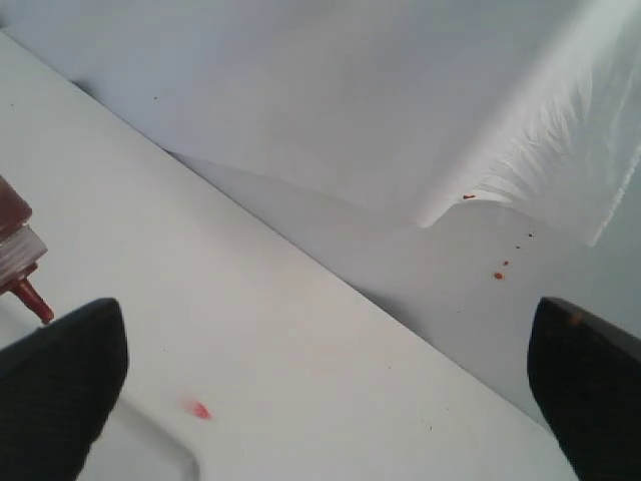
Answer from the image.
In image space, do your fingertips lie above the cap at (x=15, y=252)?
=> No.
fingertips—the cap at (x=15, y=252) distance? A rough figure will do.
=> I estimate 9 in.
